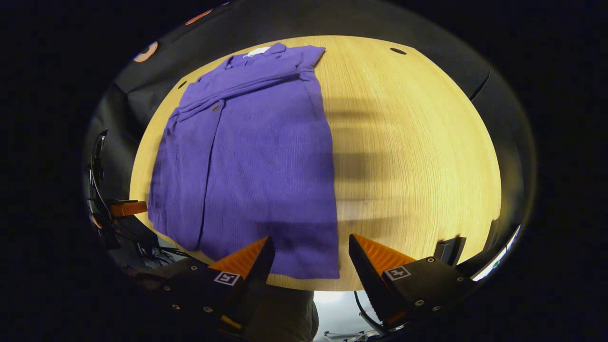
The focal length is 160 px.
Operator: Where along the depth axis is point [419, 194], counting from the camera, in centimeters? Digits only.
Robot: 14
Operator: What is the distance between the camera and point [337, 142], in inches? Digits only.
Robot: 7
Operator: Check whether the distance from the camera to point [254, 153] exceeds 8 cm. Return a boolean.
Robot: True
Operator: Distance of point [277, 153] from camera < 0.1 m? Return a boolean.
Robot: False
